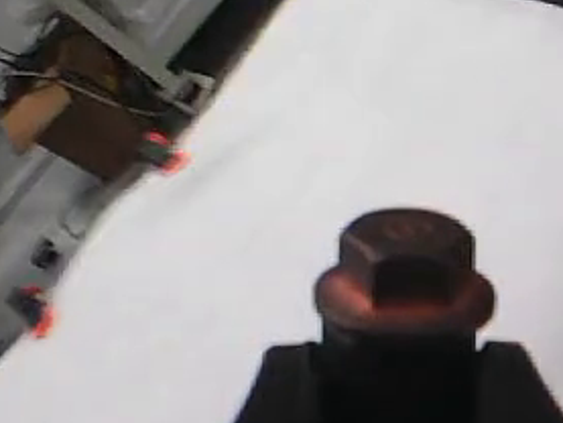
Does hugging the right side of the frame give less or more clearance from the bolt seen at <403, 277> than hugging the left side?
Less
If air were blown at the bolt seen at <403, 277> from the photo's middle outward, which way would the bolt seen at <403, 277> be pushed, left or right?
Right
